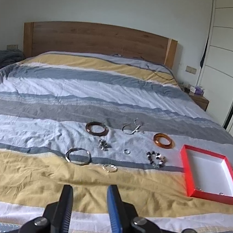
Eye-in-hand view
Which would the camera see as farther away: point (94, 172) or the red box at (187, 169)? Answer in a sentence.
Of the two, point (94, 172) and the red box at (187, 169), the farther is the red box at (187, 169).

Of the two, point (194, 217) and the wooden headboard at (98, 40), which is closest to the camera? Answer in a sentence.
In the depth comparison of point (194, 217) and the wooden headboard at (98, 40), the closer one is point (194, 217).

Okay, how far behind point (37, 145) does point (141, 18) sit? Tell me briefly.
Relative to point (37, 145), point (141, 18) is further back by 133.8 centimetres.

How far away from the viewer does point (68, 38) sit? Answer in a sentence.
Relative to the camera, point (68, 38) sits at a depth of 175.6 centimetres.

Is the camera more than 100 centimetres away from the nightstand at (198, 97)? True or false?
true

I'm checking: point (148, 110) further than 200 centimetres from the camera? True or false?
false

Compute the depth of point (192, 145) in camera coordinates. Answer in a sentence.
From where the picture was taken, point (192, 145) is about 62.0 centimetres away.

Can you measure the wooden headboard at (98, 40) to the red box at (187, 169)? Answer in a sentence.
The Euclidean distance from the wooden headboard at (98, 40) to the red box at (187, 169) measures 174.6 centimetres.

